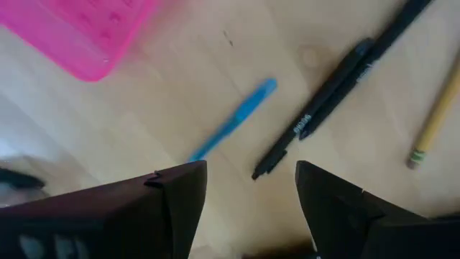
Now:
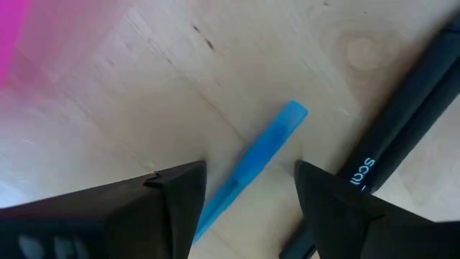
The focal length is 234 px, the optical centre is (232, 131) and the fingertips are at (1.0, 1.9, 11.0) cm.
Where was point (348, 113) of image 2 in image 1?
[300, 88]
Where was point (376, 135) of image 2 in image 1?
[313, 102]
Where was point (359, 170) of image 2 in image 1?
[301, 120]
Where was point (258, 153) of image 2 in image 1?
[249, 103]
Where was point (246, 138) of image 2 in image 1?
[243, 94]
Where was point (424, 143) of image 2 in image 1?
[340, 111]
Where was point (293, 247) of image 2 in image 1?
[263, 165]
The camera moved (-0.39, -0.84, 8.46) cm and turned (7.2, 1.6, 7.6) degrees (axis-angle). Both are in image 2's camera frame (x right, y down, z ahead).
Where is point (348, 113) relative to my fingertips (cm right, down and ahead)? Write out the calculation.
In image 1: (300, 88)
Lens distortion: small
With the camera's turn undone = (300, 88) rotated by (-7.2, -1.6, -7.6) degrees = (288, 110)
Disparity in x = 288 - 348 = -60 px
Pixels from centre = 288 - 232 = 56 px
Depth = (focal length · move right - pixels from centre · move ahead) / disparity = (234 · (-0.39) - 56 · 8.46) / (-60) = (-91.26 - 473.76) / (-60) = -565.02 / (-60) = 9.4 cm
Right of the camera = (x - centre x) · depth / focal length = (348 - 232) · 9.4 / 234 = 4.7 cm
Down from the camera = (y - centre y) · depth / focal length = (113 - 131) · 9.4 / 234 = -0.7 cm
Offset = (right, down, depth) - fingertips = (4.7, -0.7, 9.4) - (1.0, 1.9, 11.0) = (3.7, -2.6, -1.6) cm
Between the fingers? no
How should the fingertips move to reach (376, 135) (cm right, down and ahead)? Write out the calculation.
In image 1: (313, 102)
Lens distortion: small
With the camera's turn undone = (313, 102) rotated by (-7.2, -1.6, -7.6) degrees = (302, 122)
Disparity in x = 302 - 376 = -74 px
Pixels from centre = 302 - 232 = 70 px
Depth = (focal length · move right - pixels from centre · move ahead) / disparity = (234 · (-0.39) - 70 · 8.46) / (-74) = (-91.26 - 592.2) / (-74) = -683.46 / (-74) = 9.2 cm
Right of the camera = (x - centre x) · depth / focal length = (376 - 232) · 9.2 / 234 = 5.7 cm
Down from the camera = (y - centre y) · depth / focal length = (135 - 131) · 9.2 / 234 = 0.2 cm
Offset = (right, down, depth) - fingertips = (5.7, 0.2, 9.2) - (1.0, 1.9, 11.0) = (4.7, -1.7, -1.8) cm
Between the fingers? no
